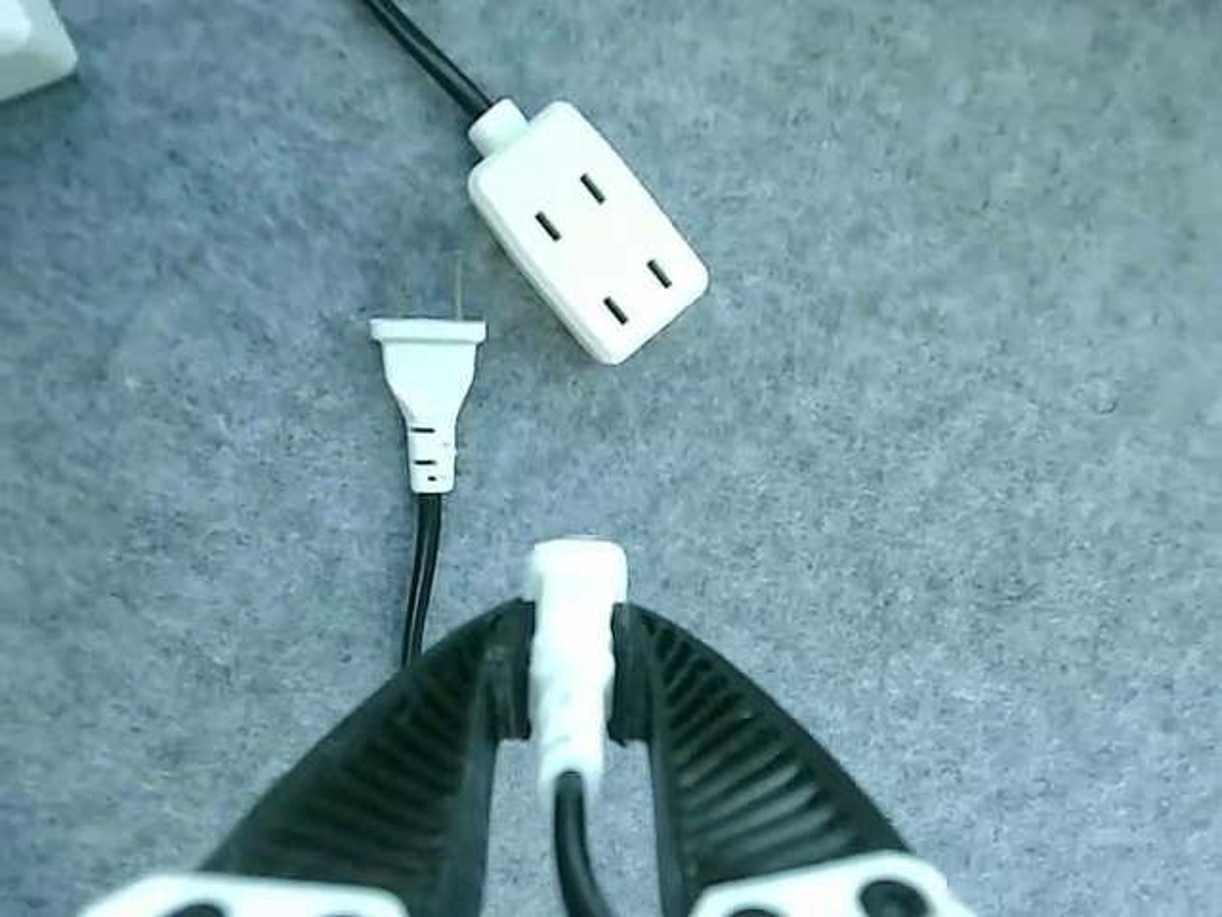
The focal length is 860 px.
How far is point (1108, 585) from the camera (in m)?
0.246
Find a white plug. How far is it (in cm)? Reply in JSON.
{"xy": [573, 585], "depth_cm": 12.5}
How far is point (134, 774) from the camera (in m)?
0.199
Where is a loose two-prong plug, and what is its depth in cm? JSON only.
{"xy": [428, 384], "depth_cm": 18.8}
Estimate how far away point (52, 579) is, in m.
0.188
